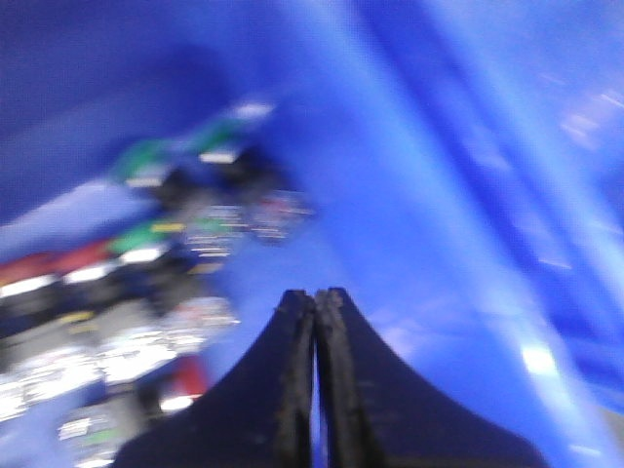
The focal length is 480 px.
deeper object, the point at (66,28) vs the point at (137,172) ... The point at (137,172)
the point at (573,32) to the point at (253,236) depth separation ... 10.9cm
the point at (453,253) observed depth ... 18.7cm
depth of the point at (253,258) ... 31.3cm
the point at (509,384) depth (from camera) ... 19.3cm
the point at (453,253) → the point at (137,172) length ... 18.3cm
